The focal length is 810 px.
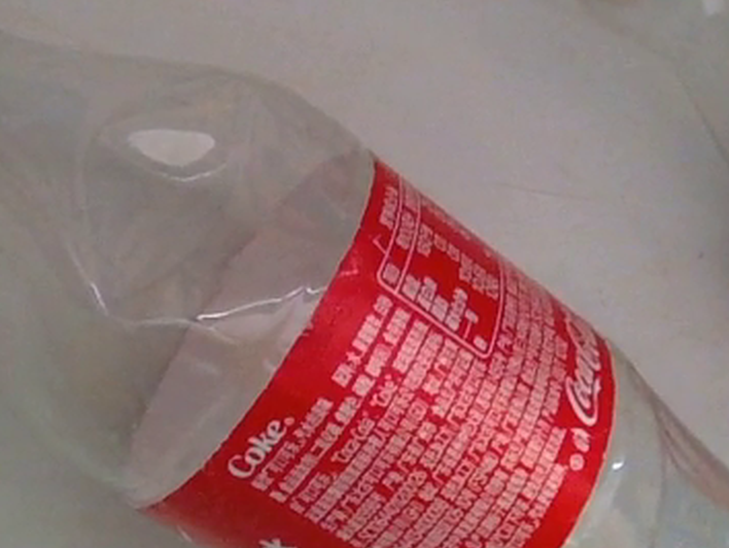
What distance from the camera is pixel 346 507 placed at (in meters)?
0.098

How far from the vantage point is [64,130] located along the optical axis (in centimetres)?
9.8

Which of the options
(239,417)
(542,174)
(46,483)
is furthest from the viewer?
(542,174)

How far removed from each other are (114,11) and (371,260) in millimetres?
84

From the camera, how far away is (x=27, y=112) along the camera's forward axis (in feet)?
0.324

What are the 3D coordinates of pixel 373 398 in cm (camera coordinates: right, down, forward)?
(0.1, 1.5, 9.6)

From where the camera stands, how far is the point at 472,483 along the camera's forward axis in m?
0.101

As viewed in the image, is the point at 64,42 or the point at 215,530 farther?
the point at 64,42

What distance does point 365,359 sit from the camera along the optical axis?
95 mm

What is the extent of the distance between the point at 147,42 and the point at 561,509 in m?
0.108

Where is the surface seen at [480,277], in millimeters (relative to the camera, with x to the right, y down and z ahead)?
(15, 0, 108)

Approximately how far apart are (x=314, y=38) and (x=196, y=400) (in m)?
0.096

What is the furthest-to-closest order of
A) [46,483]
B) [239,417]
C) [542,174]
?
[542,174]
[46,483]
[239,417]

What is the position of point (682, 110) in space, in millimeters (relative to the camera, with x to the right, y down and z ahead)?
(76, -39, 207)

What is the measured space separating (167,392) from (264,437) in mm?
13

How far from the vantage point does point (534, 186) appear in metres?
0.186

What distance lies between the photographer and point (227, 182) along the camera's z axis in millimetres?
98

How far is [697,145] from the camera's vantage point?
208 mm

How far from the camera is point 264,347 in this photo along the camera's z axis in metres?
0.093

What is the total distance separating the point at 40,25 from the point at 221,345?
84 millimetres

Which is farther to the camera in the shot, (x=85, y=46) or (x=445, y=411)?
(x=85, y=46)

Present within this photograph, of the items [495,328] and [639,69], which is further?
[639,69]
